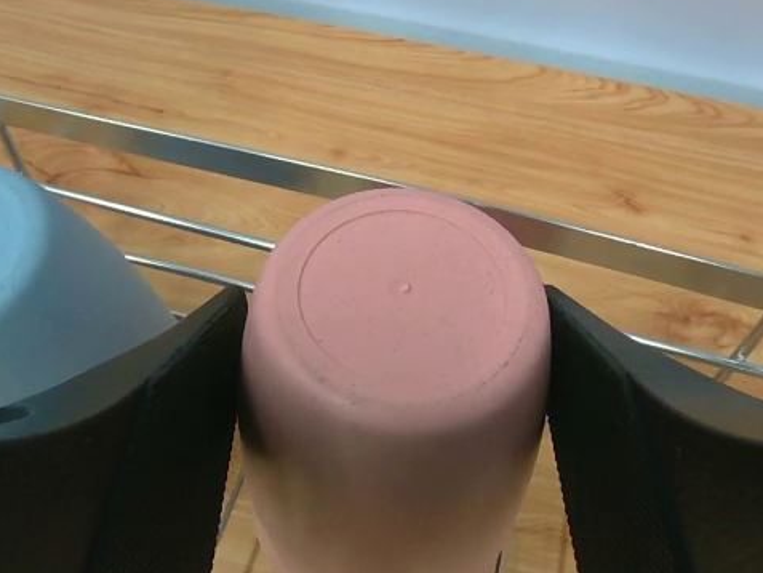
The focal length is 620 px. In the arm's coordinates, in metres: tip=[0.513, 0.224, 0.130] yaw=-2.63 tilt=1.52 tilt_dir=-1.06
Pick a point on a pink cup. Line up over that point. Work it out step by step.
Pink cup: pixel (397, 338)
Where the gripper would land: (394, 312)
Error right in the picture ≈ 0.001 m
Error up in the picture ≈ -0.026 m
Picture right, in the arm's axes = (cos(yaw), sin(yaw)) = (cos(-2.63), sin(-2.63)) = (-0.872, -0.490)
Picture up, in the arm's axes = (-sin(yaw), cos(yaw)) = (0.490, -0.872)
Move = error right · picture right + error up · picture up = 0.001 · (-0.872, -0.490) + (-0.026) · (0.490, -0.872) = (-0.014, 0.022) m
New position = tip + move = (0.513, 0.224) + (-0.014, 0.022) = (0.499, 0.246) m
Length of the move = √((-0.014)² + 0.022²) = 0.026 m
Lined up already (within 0.02 m)? 0.026 ≥ 0.02, so no
